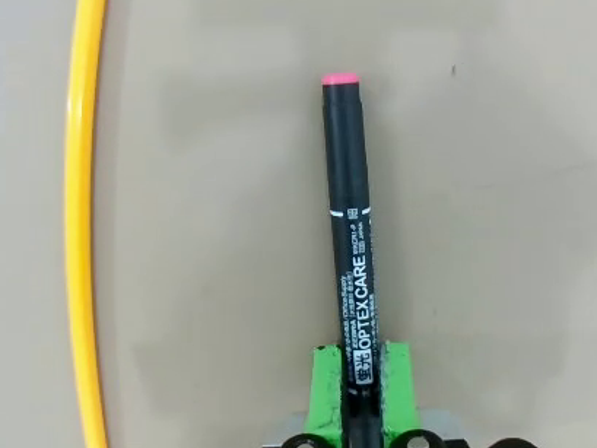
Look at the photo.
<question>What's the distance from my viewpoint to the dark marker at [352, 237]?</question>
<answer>129 millimeters</answer>
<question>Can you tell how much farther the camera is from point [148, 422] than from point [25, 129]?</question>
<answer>27 millimeters</answer>
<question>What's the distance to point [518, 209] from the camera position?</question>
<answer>137 millimeters</answer>
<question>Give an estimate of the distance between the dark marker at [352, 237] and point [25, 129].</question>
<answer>95 millimeters</answer>
